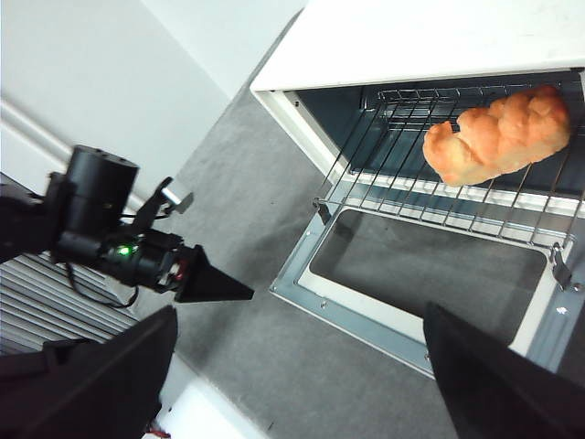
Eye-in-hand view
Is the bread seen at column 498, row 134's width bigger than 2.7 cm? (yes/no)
Yes.

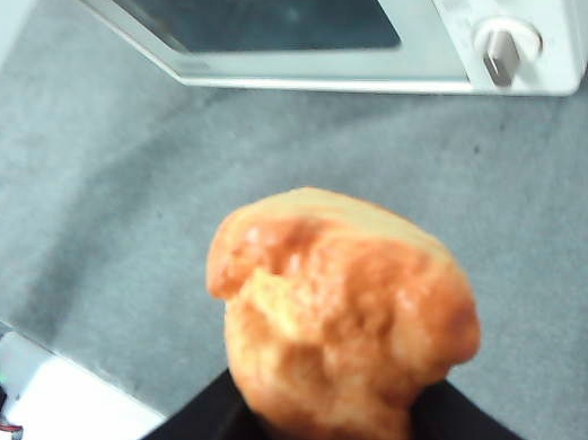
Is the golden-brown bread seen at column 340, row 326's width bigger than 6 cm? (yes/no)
No.

